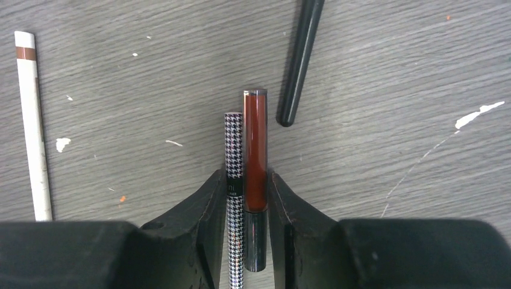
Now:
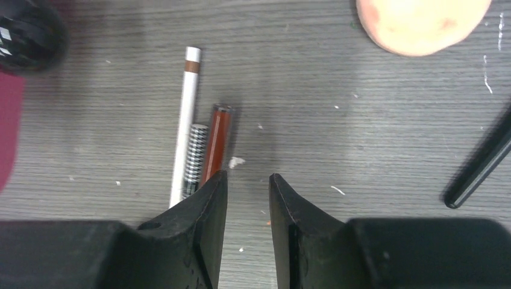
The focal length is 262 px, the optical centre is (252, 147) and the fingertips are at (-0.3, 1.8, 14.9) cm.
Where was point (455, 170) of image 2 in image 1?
[279, 86]
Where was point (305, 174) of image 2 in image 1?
[135, 136]
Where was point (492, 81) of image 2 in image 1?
out of view
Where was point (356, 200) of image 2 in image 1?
[197, 148]
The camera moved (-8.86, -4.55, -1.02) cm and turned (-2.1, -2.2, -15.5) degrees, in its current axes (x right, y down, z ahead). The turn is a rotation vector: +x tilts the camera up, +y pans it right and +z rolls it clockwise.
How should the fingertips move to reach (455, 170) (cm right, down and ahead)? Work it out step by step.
Match in image 1: (279, 86)
Lens distortion: small
Without the rotation = (279, 86) rotated by (2.1, 2.2, 15.5) degrees = (306, 86)
Parallax in x = 306 - 455 = -149 px
Pixels from centre = 306 - 252 = 54 px
Depth = (focal length * move right - pixels from centre * move ahead) / parallax = (262 * (-8.86) - 54 * (-1.02)) / (-149) = (-2321.32 - (-55.08)) / (-149) = -2266.24 / (-149) = 15.2 cm
Right of the camera: about 12.0 cm
Down from the camera: about 1.4 cm
Offset = (right, down, depth) - fingertips = (12.0, 1.4, 15.2) - (-0.3, 1.8, 14.9) = (12.3, -0.4, 0.3) cm
Between the fingers? no
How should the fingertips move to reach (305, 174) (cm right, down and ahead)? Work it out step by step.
Match in image 1: (135, 136)
Lens distortion: small
Without the rotation = (135, 136) rotated by (2.1, 2.2, 15.5) degrees = (155, 98)
Parallax in x = 155 - 305 = -150 px
Pixels from centre = 155 - 252 = -97 px
Depth = (focal length * move right - pixels from centre * move ahead) / parallax = (262 * (-8.86) - (-97) * (-1.02)) / (-150) = (-2321.32 - 98.94) / (-150) = -2420.26 / (-150) = 16.1 cm
Right of the camera = (x - centre x) * depth / focal length = (305 - 252) * 16.1 / 262 = 3.3 cm
Down from the camera = (y - centre y) * depth / focal length = (174 - 147) * 16.1 / 262 = 1.7 cm
Offset = (right, down, depth) - fingertips = (3.3, 1.7, 16.1) - (-0.3, 1.8, 14.9) = (3.6, -0.1, 1.2) cm
Between the fingers? maybe
